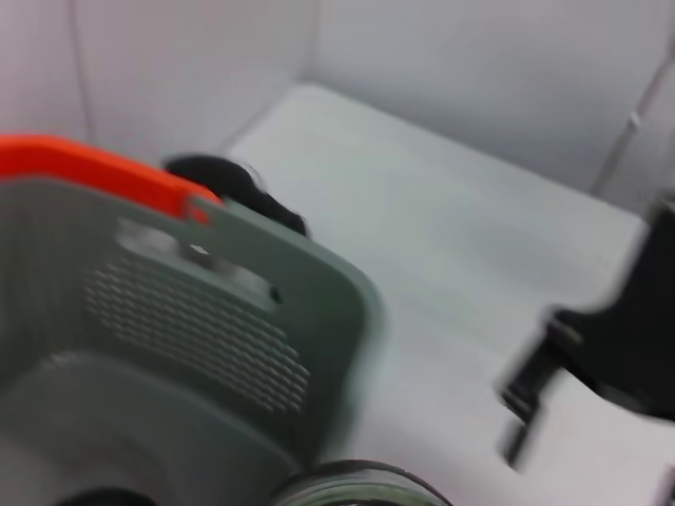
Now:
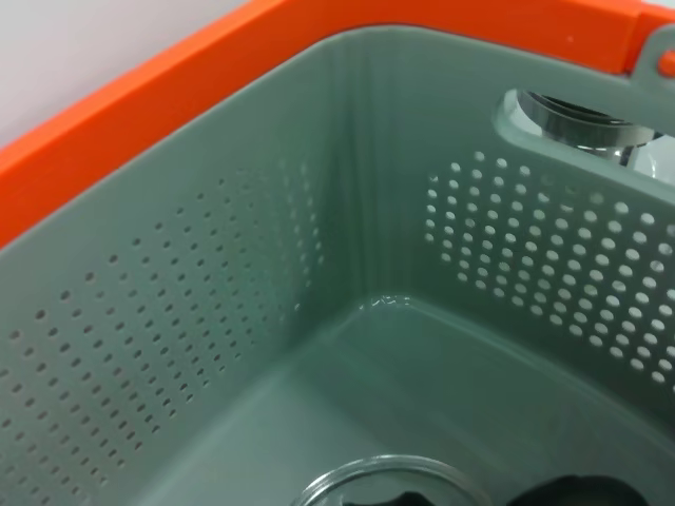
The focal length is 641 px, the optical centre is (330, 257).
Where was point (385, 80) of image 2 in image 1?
[40, 210]
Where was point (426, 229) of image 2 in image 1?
[88, 303]
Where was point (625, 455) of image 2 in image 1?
[228, 443]
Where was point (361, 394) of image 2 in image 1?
[43, 429]
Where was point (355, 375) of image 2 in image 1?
[39, 416]
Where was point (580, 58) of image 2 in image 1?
[155, 207]
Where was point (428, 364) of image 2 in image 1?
[97, 400]
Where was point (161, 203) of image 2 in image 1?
out of view
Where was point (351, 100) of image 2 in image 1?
[17, 222]
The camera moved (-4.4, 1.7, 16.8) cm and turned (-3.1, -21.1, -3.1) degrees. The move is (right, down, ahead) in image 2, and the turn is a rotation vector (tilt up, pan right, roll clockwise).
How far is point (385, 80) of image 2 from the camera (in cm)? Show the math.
Same point in image 1: (40, 210)
Lens distortion: small
Corrected for the turn = (40, 210) rotated by (3.1, 21.1, 3.1) degrees = (296, 172)
Shift in y = 172 - 80 = 92 px
Pixels from centre = 172 - 257 = -85 px
Depth = (focal length × move down - pixels from centre × move ahead) / shift = (641 × 1.7 - (-85) × 16.8) / 92 = (1089.7 - (-1428)) / 92 = 2517.7 / 92 = 27.4 cm
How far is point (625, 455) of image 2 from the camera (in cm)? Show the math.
Same point in image 1: (228, 443)
Lens distortion: small
Corrected for the turn = (228, 443) rotated by (3.1, 21.1, 3.1) degrees = (458, 407)
Shift in x = 458 - 625 = -167 px
Pixels from centre = 458 - 330 = 128 px
Depth = (focal length × move right - pixels from centre × move ahead) / shift = (641 × (-4.4) - 128 × 16.8) / (-167) = (-2820.4 - 2150.4) / (-167) = -4970.8 / (-167) = 29.8 cm
